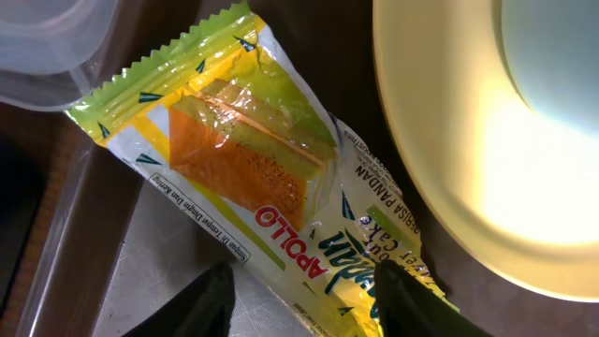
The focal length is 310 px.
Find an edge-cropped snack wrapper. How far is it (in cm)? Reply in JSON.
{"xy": [211, 117], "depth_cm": 8.8}
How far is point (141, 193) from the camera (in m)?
0.10
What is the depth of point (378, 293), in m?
0.09
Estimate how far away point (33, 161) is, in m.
0.09
